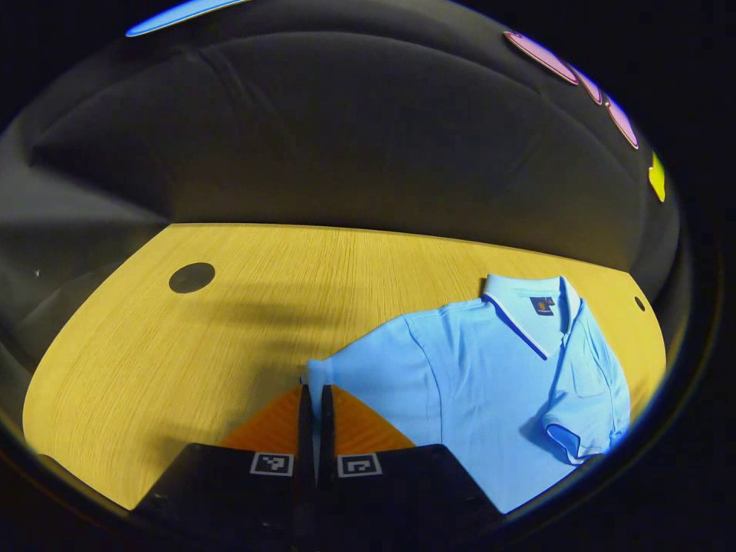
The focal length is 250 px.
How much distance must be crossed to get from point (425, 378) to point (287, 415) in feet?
0.361

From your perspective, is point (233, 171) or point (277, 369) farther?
point (233, 171)

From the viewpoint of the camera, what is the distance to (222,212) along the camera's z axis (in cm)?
26.8

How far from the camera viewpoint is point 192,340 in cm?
16.0

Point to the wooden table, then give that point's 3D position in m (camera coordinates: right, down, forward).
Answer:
[198,345], at (-0.136, 0.066, 0.158)

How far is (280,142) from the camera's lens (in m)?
0.194

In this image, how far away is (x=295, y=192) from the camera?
255mm

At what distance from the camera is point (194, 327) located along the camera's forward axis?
0.555 ft

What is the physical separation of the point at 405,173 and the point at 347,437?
253 millimetres

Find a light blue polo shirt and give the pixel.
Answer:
(481,383)

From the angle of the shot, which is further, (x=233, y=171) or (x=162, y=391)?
(x=233, y=171)

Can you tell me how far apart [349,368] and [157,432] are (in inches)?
6.35

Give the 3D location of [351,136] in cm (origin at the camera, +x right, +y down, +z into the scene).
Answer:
(-0.8, -14.7, 19.4)

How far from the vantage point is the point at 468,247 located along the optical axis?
0.324 m

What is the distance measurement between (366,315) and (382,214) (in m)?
0.147

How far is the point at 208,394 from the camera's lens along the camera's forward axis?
0.424 feet

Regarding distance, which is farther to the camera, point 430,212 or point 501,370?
point 430,212

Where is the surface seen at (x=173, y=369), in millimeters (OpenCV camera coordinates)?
(-149, 86, 134)

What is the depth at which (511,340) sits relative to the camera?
205 millimetres
